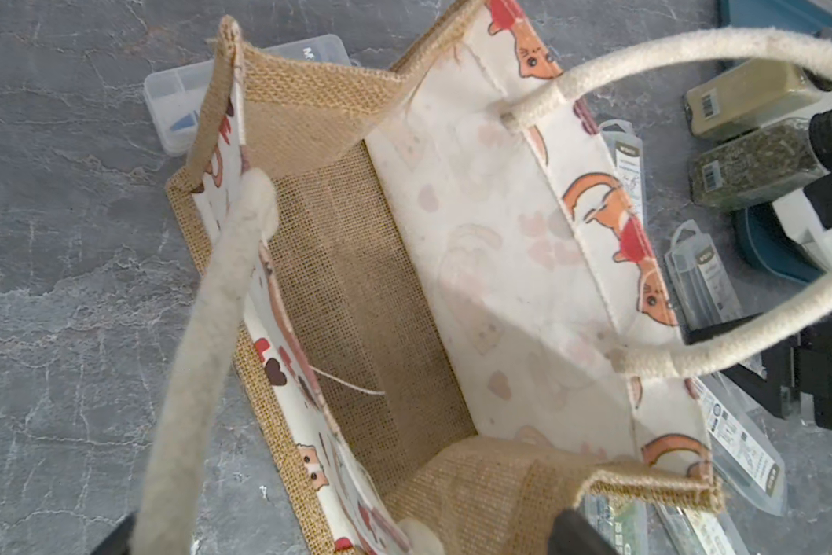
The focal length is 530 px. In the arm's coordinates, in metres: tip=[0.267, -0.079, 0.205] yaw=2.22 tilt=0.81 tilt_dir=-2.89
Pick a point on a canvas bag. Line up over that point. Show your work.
Canvas bag: pixel (437, 166)
Where the gripper would land: (211, 430)
Gap right in the image: about 0.105 m
Gap up in the image: about 0.130 m
Image right, in the arm's axes = (cos(yaw), sin(yaw)) = (cos(2.22), sin(2.22)) = (-0.605, 0.797)
Image up, in the arm's axes = (-sin(yaw), cos(yaw)) = (-0.797, -0.605)
Move = gap right * image right + gap up * image up = 0.105 * (-0.605, 0.797) + 0.130 * (-0.797, -0.605) = (-0.167, 0.005) m
Goal = tip + move = (0.267, -0.079) + (-0.167, 0.005) = (0.100, -0.074) m
Length of the move = sqrt((-0.167)^2 + 0.005^2) = 0.167 m
Already lined up (within 0.02 m)? 0.167 >= 0.02, so no
